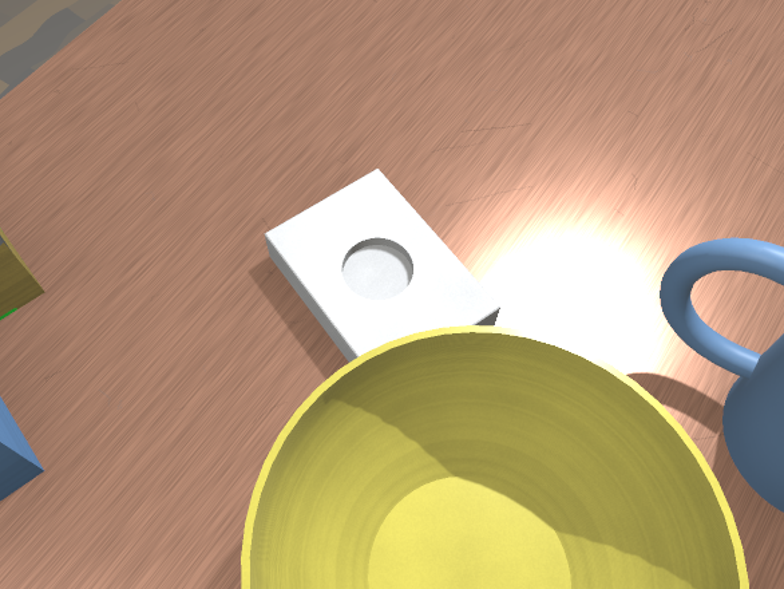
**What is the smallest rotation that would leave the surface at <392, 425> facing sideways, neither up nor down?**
37 degrees

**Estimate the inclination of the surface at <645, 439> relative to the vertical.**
18 degrees

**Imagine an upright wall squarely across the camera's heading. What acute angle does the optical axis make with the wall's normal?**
62 degrees

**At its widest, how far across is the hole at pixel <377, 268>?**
2.8 centimeters

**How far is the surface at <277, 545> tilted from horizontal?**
65 degrees

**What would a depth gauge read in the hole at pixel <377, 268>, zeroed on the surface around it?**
0.5 centimeters

